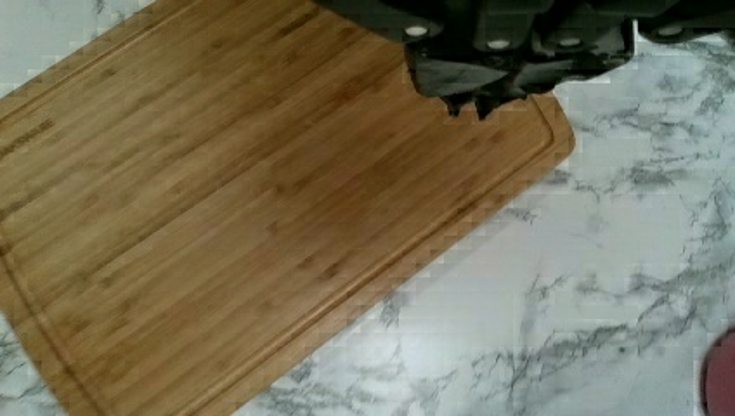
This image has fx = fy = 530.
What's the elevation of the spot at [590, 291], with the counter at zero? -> 0.0 cm
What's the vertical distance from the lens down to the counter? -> 38.7 cm
